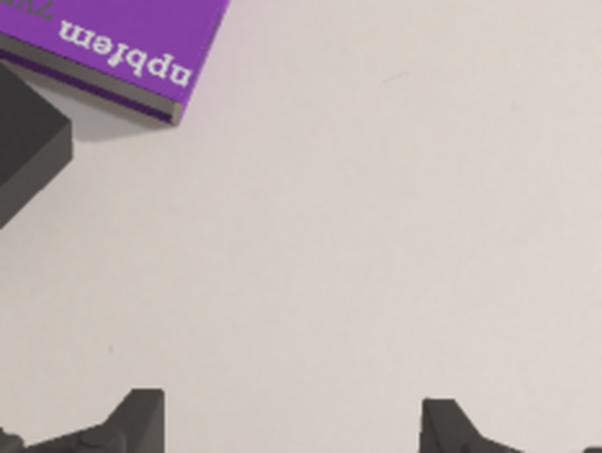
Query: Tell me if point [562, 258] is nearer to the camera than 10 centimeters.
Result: no
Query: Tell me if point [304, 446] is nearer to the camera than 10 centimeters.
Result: no
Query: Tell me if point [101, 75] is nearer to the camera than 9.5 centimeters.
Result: no
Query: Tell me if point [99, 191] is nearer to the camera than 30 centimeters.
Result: yes
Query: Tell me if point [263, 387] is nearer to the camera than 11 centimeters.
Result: no
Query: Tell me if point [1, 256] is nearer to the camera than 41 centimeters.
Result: yes
